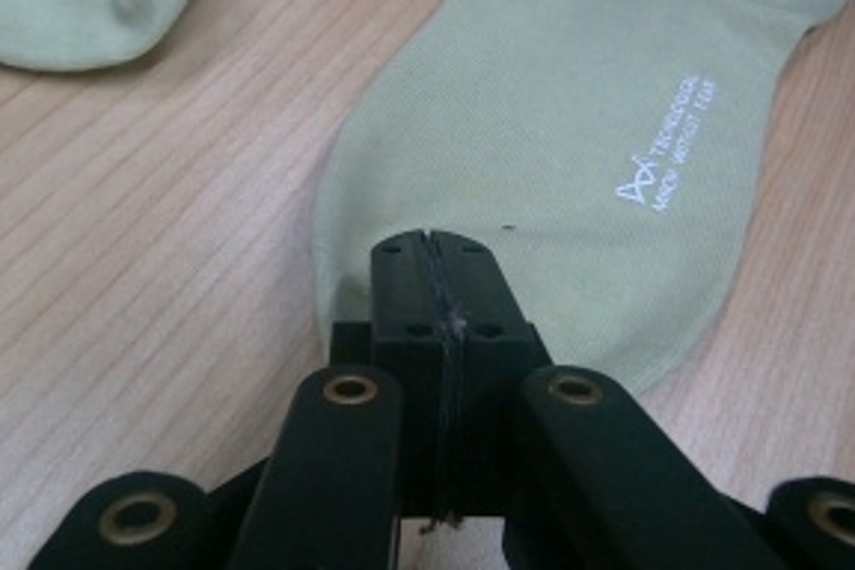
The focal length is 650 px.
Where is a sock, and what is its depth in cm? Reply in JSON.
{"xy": [556, 126], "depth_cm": 12.2}
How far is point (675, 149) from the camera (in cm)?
12.1
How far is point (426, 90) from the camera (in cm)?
12.4
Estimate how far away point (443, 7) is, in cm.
14.3
